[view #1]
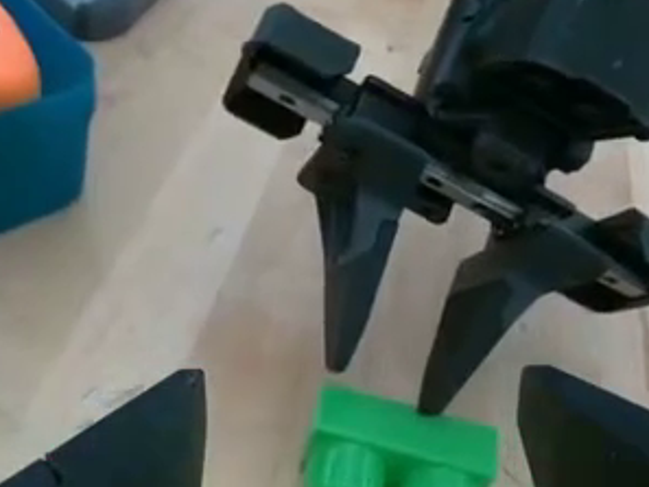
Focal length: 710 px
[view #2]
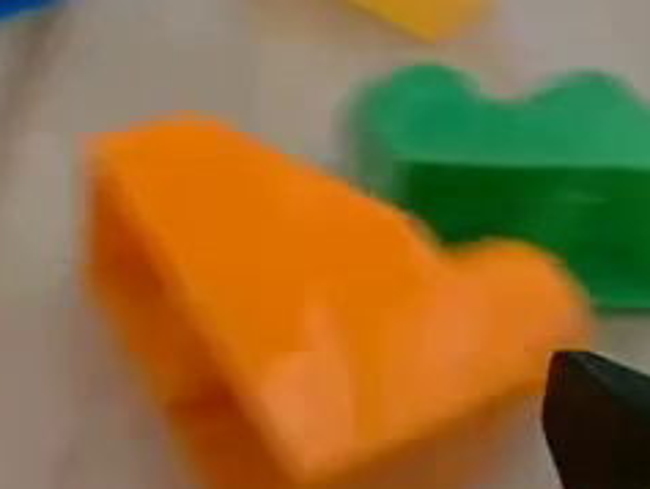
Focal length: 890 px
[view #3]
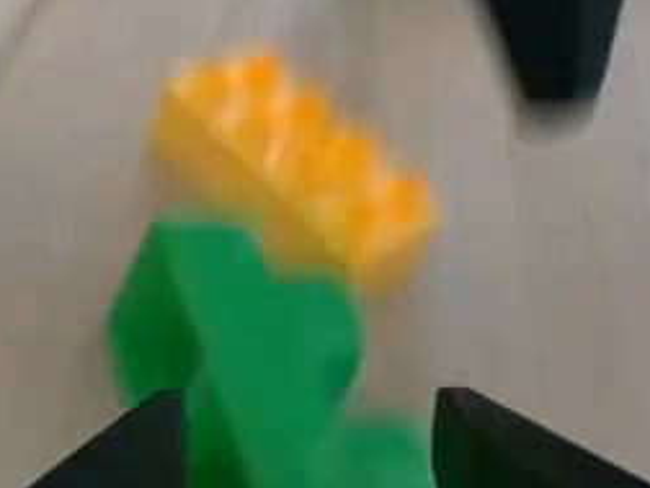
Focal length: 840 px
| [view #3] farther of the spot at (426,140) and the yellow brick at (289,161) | the spot at (426,140) |
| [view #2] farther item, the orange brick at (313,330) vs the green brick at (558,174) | the green brick |
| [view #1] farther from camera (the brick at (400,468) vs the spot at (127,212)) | the spot at (127,212) |
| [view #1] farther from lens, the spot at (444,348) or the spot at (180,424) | the spot at (444,348) |
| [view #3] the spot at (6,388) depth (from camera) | 141 millimetres |
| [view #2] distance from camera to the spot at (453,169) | 144 millimetres |
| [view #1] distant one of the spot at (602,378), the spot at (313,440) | the spot at (602,378) |
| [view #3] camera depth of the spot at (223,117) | 185 millimetres |
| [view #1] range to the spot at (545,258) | 245 millimetres |
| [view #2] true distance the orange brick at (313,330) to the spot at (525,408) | 32 millimetres |
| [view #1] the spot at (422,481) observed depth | 233 millimetres |
